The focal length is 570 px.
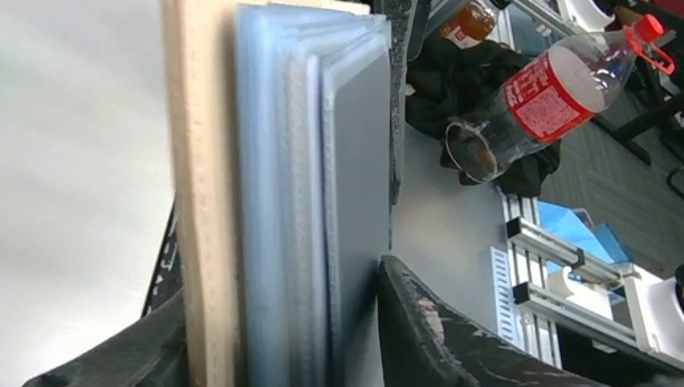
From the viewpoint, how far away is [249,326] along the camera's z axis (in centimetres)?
9.1

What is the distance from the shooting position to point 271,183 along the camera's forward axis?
8.7 cm

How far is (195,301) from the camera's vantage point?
85 millimetres

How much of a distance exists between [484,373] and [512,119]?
30.08 inches

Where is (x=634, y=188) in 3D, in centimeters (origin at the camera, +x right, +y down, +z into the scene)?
(168.6, -2.6, 339.2)

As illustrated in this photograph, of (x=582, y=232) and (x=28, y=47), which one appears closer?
(x=28, y=47)

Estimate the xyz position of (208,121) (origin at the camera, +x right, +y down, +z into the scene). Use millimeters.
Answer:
(-19, -10, 80)

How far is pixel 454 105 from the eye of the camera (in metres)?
0.886

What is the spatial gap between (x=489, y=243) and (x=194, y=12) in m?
0.835

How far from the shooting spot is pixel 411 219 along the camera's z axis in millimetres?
793

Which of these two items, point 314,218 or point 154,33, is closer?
point 314,218

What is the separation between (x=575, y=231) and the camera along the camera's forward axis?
2311 mm

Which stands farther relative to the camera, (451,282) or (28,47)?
(451,282)

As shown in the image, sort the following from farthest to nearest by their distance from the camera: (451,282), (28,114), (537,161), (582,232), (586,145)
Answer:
(586,145) > (582,232) > (537,161) > (451,282) > (28,114)

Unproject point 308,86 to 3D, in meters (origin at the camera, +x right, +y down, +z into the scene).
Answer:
(-0.005, -0.017, 0.089)

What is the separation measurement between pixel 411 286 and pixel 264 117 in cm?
5.3

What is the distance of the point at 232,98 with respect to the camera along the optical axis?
0.083m

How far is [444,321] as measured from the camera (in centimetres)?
9.8

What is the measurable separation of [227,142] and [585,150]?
3.474 metres

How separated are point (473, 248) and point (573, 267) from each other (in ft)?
0.692

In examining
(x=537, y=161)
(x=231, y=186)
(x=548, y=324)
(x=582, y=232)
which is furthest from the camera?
(x=582, y=232)

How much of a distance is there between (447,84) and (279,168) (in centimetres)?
84.0

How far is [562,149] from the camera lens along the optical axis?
310.5cm
